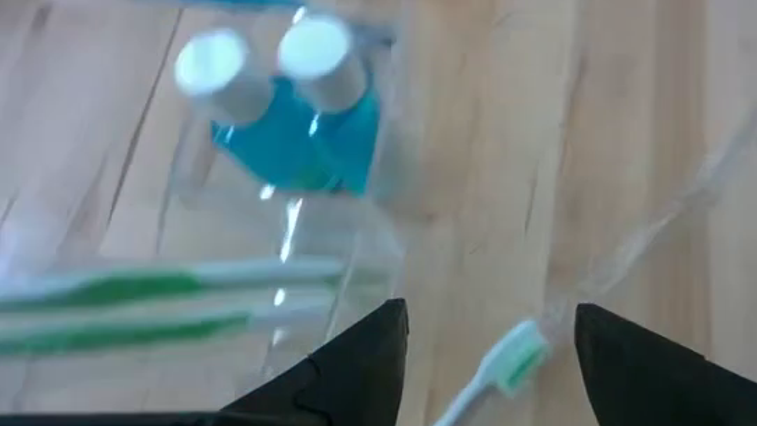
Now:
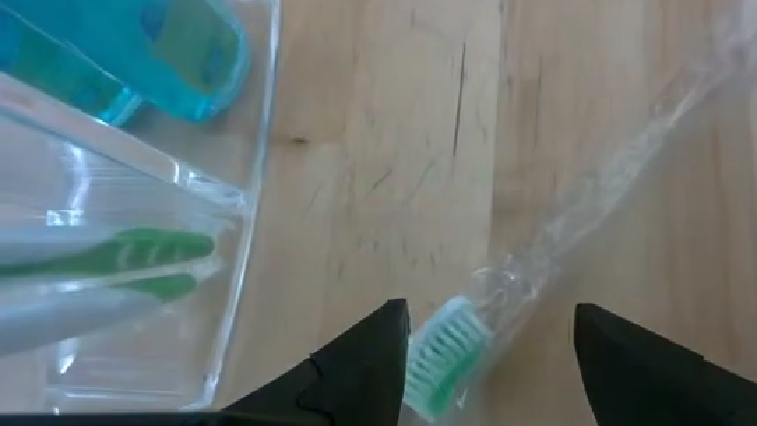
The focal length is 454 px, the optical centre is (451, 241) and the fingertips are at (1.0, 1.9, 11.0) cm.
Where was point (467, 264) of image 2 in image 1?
[530, 301]
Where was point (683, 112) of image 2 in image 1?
[667, 221]
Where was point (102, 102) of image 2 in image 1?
[323, 183]
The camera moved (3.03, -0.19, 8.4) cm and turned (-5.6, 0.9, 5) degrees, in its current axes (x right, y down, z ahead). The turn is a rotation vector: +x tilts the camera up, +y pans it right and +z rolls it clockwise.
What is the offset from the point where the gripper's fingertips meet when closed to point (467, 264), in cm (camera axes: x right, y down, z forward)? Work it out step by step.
Match in image 1: (530, 301)
Lens distortion: small
Corrected for the turn = (530, 301) rotated by (5.6, -0.9, -5) degrees = (525, 250)
Parallax in x = 525 - 467 = 58 px
Pixels from centre = 525 - 451 = 74 px
Depth = (focal length × move right - pixels from centre × move ahead) / parallax = (454 × 3.03 - 74 × 8.4) / 58 = (1375.62 - 621.6) / 58 = 754.02 / 58 = 13.0 cm
Right of the camera = (x - centre x) × depth / focal length = (467 - 451) × 13.0 / 454 = 0.5 cm
Down from the camera = (y - centre y) × depth / focal length = (264 - 241) × 13.0 / 454 = 0.7 cm
Offset = (right, down, depth) - fingertips = (0.5, 0.7, 13.0) - (1.0, 1.9, 11.0) = (-0.5, -1.2, 2.0) cm
Between the fingers? no
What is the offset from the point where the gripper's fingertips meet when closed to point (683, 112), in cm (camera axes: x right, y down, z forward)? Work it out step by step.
Match in image 1: (667, 221)
Lens distortion: small
Corrected for the turn = (667, 221) rotated by (5.6, -0.9, -5) degrees = (656, 158)
Parallax in y = 158 - 112 = 46 px
Pixels from centre = 158 - 241 = -83 px
Depth = (focal length × move down - pixels from centre × move ahead) / parallax = (454 × (-0.19) - (-83) × 8.4) / 46 = (-86.26 - (-697.2)) / 46 = 610.94 / 46 = 13.3 cm
Right of the camera = (x - centre x) × depth / focal length = (683 - 451) × 13.3 / 454 = 6.8 cm
Down from the camera = (y - centre y) × depth / focal length = (112 - 241) × 13.3 / 454 = -3.8 cm
Offset = (right, down, depth) - fingertips = (6.8, -3.8, 13.3) - (1.0, 1.9, 11.0) = (5.8, -5.7, 2.3) cm
Between the fingers? no
